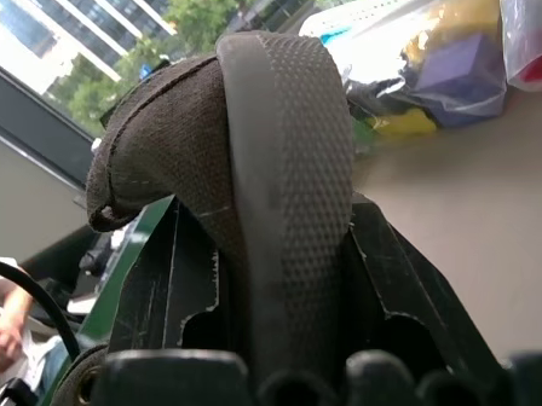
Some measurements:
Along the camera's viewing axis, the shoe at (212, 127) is seven centimetres out.
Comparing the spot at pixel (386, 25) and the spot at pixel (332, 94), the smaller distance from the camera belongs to the spot at pixel (332, 94).
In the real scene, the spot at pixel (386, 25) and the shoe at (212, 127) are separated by forty-six centimetres, point to point.
